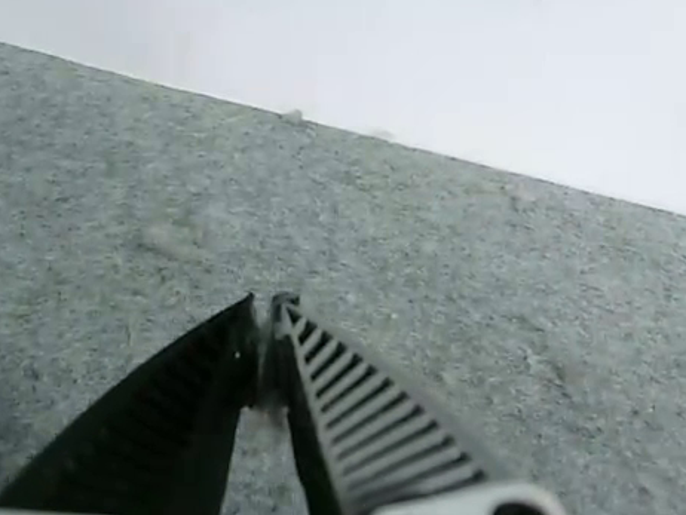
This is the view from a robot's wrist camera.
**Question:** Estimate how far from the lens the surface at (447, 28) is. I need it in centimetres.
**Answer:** Estimated at 41.9 cm.

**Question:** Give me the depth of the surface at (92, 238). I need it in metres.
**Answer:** Depth: 0.308 m.

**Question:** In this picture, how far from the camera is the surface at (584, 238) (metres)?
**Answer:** Roughly 0.426 m.

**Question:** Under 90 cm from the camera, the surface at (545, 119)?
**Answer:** Yes

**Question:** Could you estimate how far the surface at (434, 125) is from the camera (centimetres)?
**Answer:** I'd estimate 45.8 cm.

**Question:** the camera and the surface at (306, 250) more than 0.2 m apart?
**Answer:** Yes

